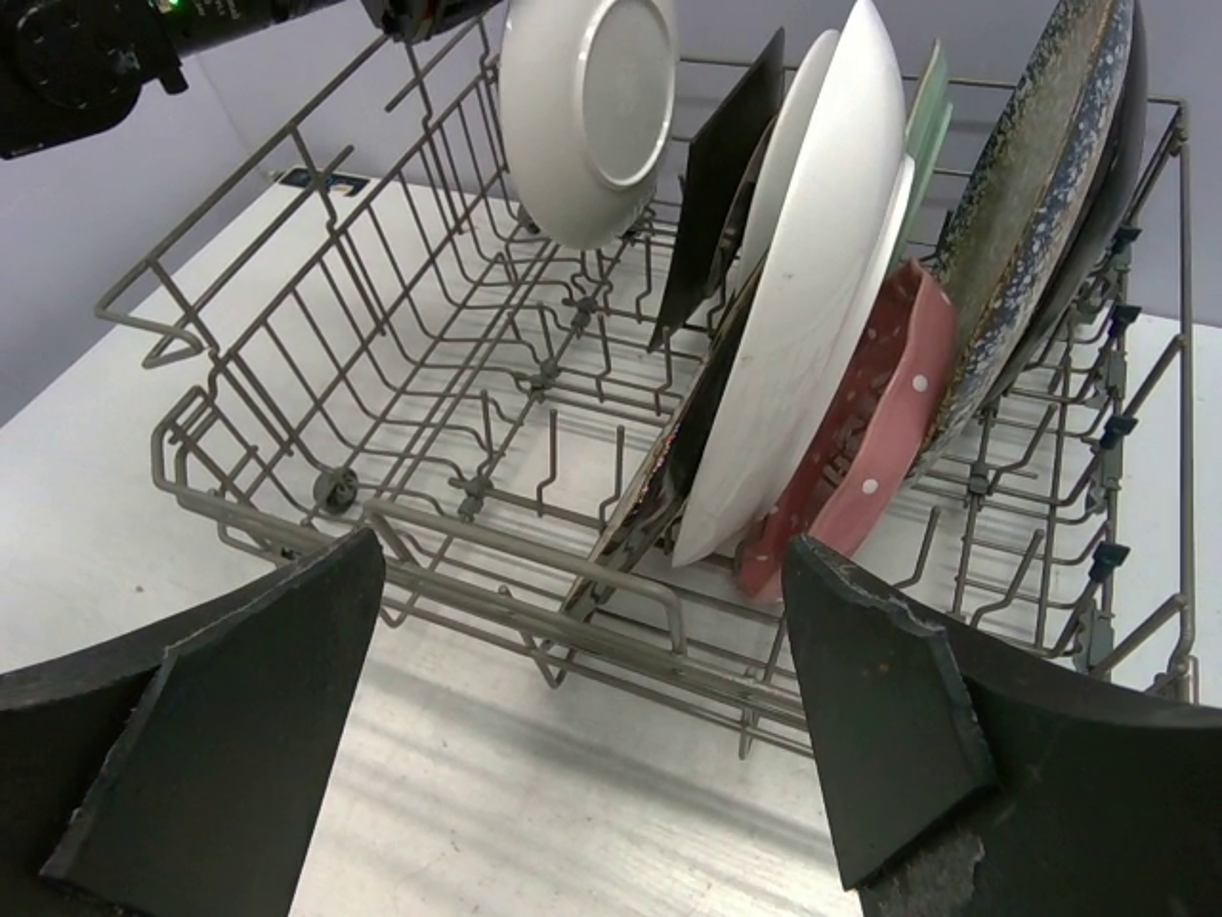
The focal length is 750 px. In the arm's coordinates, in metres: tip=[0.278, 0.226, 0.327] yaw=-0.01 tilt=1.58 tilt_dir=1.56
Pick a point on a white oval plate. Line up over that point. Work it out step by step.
White oval plate: pixel (842, 190)
Going straight down, the gripper lands at: (678, 878)
Offset right in the image ≈ 0.072 m
Offset up in the image ≈ 0.116 m
Image right, in the arm's axes = (cos(yaw), sin(yaw)) = (cos(-0.01), sin(-0.01)) = (1.000, -0.010)
Image up, in the arm's axes = (-sin(yaw), cos(yaw)) = (0.010, 1.000)
Move = offset right * image right + offset up * image up = 0.072 * (1.000, -0.010) + 0.116 * (0.010, 1.000) = (0.073, 0.115) m
New position = tip + move = (0.278, 0.226) + (0.073, 0.115) = (0.351, 0.341) m
Distance to move = sqrt(0.073^2 + 0.115^2) = 0.136 m
Lined up to begin with (within 0.02 m)? 0.136 >= 0.02, so no
